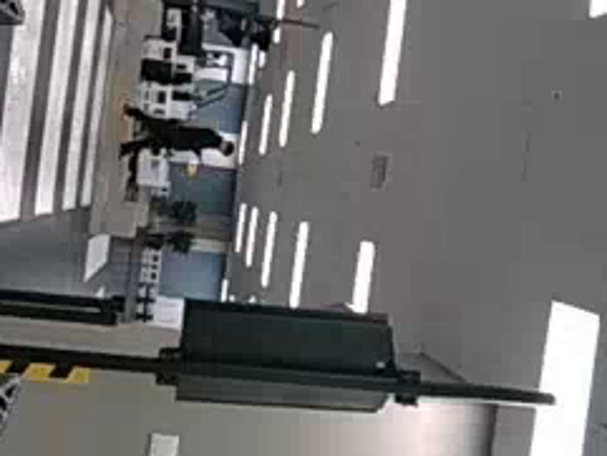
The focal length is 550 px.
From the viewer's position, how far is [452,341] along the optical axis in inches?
125.66

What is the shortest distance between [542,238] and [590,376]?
24.55 inches

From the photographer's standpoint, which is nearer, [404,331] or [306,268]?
[404,331]

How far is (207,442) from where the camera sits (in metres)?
2.450

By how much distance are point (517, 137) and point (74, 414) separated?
244.9 centimetres

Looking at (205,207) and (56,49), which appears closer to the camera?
(56,49)

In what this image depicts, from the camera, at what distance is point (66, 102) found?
4.358 metres

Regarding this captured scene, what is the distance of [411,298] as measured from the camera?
378.4 cm

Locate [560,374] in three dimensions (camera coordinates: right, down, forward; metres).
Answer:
(0.993, 0.570, 2.315)

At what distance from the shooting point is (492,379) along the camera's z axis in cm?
278.1

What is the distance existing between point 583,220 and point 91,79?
4714mm

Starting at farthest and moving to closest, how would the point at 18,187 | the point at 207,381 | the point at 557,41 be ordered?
the point at 18,187, the point at 557,41, the point at 207,381

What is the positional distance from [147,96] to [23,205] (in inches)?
224.42

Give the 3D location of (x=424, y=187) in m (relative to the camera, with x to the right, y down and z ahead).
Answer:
(0.792, -0.275, 3.785)

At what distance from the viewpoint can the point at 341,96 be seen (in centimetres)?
615.0

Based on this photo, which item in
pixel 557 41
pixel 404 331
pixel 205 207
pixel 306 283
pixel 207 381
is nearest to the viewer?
pixel 207 381

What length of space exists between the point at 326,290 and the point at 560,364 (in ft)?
11.162

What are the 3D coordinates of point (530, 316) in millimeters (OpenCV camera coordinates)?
(975, 382, 2552)

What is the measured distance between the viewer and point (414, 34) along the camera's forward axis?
4267 mm

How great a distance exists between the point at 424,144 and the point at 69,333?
2.594 m

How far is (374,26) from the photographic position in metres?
5.237

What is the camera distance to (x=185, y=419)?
2.425 metres

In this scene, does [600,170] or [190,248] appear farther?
[190,248]
